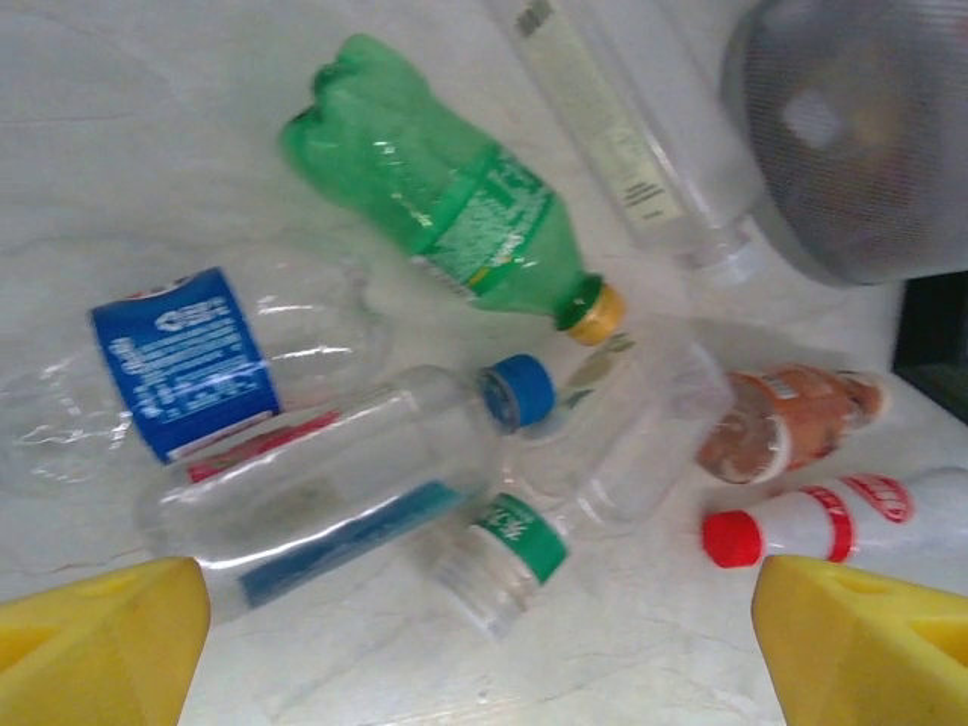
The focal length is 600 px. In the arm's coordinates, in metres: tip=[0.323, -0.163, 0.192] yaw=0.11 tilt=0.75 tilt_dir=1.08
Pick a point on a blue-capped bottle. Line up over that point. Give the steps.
Blue-capped bottle: at (341, 493)
Going straight down, the gripper lands at: (310, 515)
Gap right in the image: about 0.011 m
Gap up in the image: about 0.007 m
Image right, in the arm's axes = (cos(yaw), sin(yaw)) = (cos(0.11), sin(0.11)) = (0.994, 0.110)
Image up, in the arm's axes = (-sin(yaw), cos(yaw)) = (-0.110, 0.994)
Move = gap right * image right + gap up * image up = 0.011 * (0.994, 0.110) + 0.007 * (-0.110, 0.994) = (0.010, 0.008) m
Goal = tip + move = (0.323, -0.163) + (0.010, 0.008) = (0.333, -0.155) m
Distance to move = sqrt(0.010^2 + 0.008^2) = 0.013 m
Lined up before the move (within 0.02 m)? 0.013 < 0.02, so yes
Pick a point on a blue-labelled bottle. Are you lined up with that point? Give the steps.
Blue-labelled bottle: at (182, 363)
Going straight down, the gripper lands at: (310, 515)
Gap right in the image: about -0.041 m
Gap up in the image: about 0.048 m
Image right, in the arm's axes = (cos(yaw), sin(yaw)) = (cos(0.11), sin(0.11)) = (0.994, 0.110)
Image up, in the arm's axes = (-sin(yaw), cos(yaw)) = (-0.110, 0.994)
Move = gap right * image right + gap up * image up = -0.041 * (0.994, 0.110) + 0.048 * (-0.110, 0.994) = (-0.046, 0.043) m
Goal = tip + move = (0.323, -0.163) + (-0.046, 0.043) = (0.277, -0.120) m
Distance to move = sqrt((-0.046)^2 + 0.043^2) = 0.063 m
Lined up (within 0.02 m)? 0.063 >= 0.02, so no
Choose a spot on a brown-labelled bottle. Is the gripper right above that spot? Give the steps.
Brown-labelled bottle: at (772, 424)
Going straight down, the gripper lands at: (310, 515)
Gap right in the image: about 0.213 m
Gap up in the image: about 0.033 m
Image right, in the arm's axes = (cos(yaw), sin(yaw)) = (cos(0.11), sin(0.11)) = (0.994, 0.110)
Image up, in the arm's axes = (-sin(yaw), cos(yaw)) = (-0.110, 0.994)
Move = gap right * image right + gap up * image up = 0.213 * (0.994, 0.110) + 0.033 * (-0.110, 0.994) = (0.208, 0.056) m
Goal = tip + move = (0.323, -0.163) + (0.208, 0.056) = (0.531, -0.107) m
Distance to move = sqrt(0.208^2 + 0.056^2) = 0.215 m
Lined up (within 0.02 m)? 0.215 >= 0.02, so no
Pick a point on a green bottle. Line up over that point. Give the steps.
Green bottle: at (448, 206)
Going straight down, the gripper lands at: (310, 515)
Gap right in the image: about 0.046 m
Gap up in the image: about 0.113 m
Image right, in the arm's axes = (cos(yaw), sin(yaw)) = (cos(0.11), sin(0.11)) = (0.994, 0.110)
Image up, in the arm's axes = (-sin(yaw), cos(yaw)) = (-0.110, 0.994)
Move = gap right * image right + gap up * image up = 0.046 * (0.994, 0.110) + 0.113 * (-0.110, 0.994) = (0.033, 0.117) m
Goal = tip + move = (0.323, -0.163) + (0.033, 0.117) = (0.356, -0.046) m
Distance to move = sqrt(0.033^2 + 0.117^2) = 0.122 m
Lined up before the move (within 0.02 m)? 0.122 >= 0.02, so no
